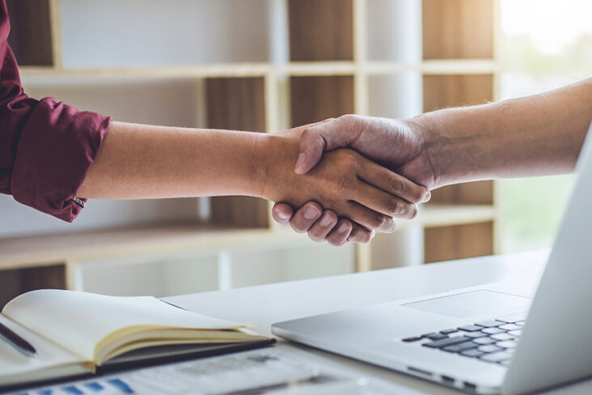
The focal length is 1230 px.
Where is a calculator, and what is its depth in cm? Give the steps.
Position in the image: (245, 387)
Opposite edges: (132, 388), (365, 384)
Size in the image = sqrt((365 - 132)**2 + (388 - 384)**2) = 233 px
Physical size ~ 17.0 cm
Depth = focal length * physical size / size in the image = 1230 * 17.0 / 233 = 89.7 cm
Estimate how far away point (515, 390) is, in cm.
92.1
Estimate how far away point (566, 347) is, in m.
0.93
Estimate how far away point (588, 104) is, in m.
1.33
